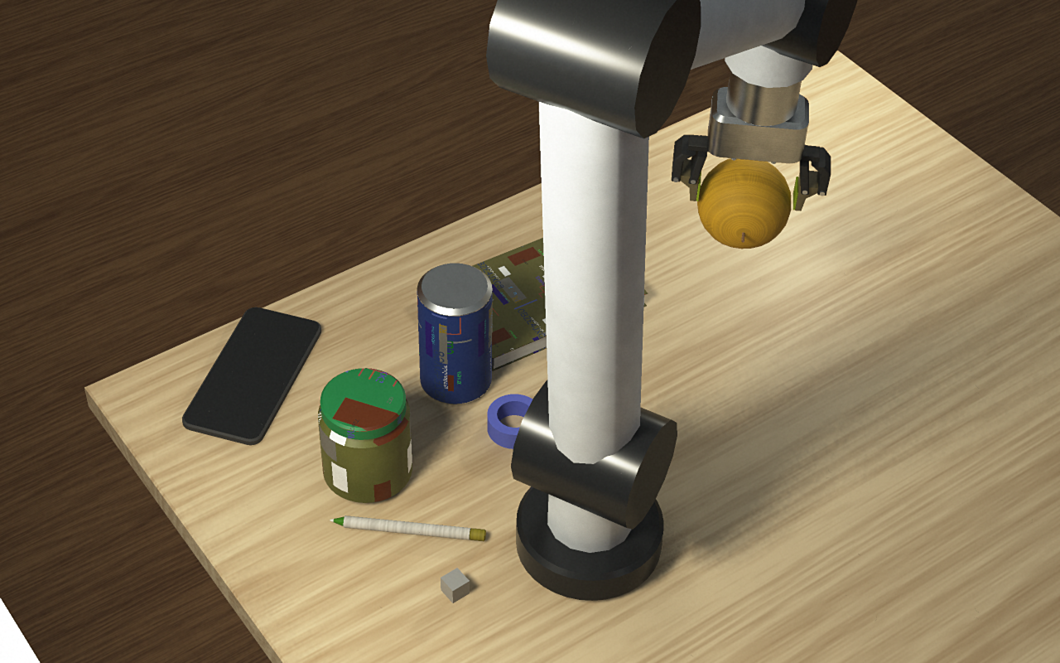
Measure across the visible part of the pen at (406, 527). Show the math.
Physical span ~ 13.4 cm
Endpoints: (329, 520), (485, 535)
Apparent span = sqrt((485 - 329)**2 + (535 - 520)**2) = 157 px
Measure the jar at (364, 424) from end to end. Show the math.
Physical span ~ 11.6 cm
Endpoints: (362, 368), (367, 502)
Apparent span = sqrt((367 - 362)**2 + (502 - 368)**2) = 134 px
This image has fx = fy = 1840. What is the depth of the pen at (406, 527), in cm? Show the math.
Depth = focal length * physical span / apparent span = 1840 * 13.4 / 157 = 157.0 cm
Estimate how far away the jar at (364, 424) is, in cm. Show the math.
Depth = focal length * physical span / apparent span = 1840 * 11.6 / 134 = 159.3 cm
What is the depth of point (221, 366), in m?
1.69
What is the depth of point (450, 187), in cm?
296.3
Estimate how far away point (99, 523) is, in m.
2.47
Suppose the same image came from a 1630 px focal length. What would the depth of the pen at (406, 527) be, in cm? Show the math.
Depth = focal length * physical span / apparent span = 1630 * 13.4 / 157 = 139.1 cm
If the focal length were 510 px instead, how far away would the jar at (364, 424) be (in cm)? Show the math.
Depth = focal length * physical span / apparent span = 510 * 11.6 / 134 = 44.1 cm
